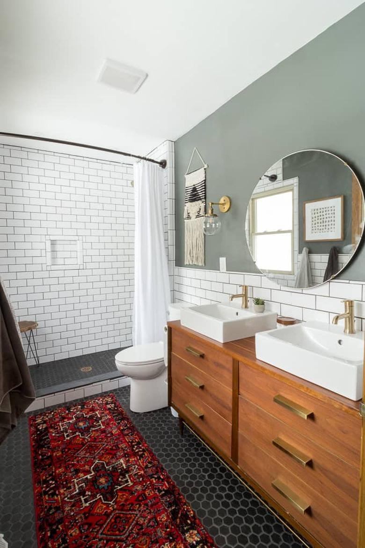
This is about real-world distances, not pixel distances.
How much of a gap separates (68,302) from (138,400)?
1.66 metres

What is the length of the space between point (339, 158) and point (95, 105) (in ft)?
6.34

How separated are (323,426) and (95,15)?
2203 millimetres

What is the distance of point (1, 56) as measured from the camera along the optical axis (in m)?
1.82

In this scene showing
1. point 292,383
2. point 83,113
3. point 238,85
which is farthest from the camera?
point 83,113

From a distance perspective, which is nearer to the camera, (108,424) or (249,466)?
(249,466)

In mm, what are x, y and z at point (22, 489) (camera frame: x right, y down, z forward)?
(-938, 1258, 1706)

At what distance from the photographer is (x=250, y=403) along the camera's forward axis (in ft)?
4.76

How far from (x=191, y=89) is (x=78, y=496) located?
277 centimetres

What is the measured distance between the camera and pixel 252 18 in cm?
154

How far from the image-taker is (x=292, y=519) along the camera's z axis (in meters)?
1.25

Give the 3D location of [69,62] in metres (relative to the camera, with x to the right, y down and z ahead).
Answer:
(-0.73, -1.36, 1.88)

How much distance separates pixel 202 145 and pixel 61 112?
127cm

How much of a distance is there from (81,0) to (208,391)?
218 centimetres

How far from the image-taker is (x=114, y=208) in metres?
3.80

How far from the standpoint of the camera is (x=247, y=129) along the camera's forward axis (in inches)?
85.2

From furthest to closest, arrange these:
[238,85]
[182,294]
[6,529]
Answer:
[182,294]
[238,85]
[6,529]

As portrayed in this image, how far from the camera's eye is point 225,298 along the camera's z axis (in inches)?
97.2

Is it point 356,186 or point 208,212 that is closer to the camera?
point 356,186

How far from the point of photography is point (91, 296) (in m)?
3.70

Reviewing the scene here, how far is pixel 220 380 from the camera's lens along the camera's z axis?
1655 millimetres

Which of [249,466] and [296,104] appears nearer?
[249,466]

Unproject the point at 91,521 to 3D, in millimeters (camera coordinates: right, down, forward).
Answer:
(-463, 1261, 1489)
